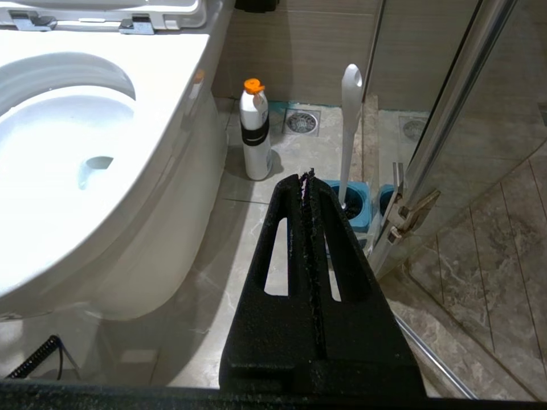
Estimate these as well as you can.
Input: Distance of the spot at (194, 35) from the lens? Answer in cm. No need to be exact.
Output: 57 cm
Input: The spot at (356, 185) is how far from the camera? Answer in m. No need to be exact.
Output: 0.69 m
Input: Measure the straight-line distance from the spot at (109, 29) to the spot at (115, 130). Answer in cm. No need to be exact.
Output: 16 cm
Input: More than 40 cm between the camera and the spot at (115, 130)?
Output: yes
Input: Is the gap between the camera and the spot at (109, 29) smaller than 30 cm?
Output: no
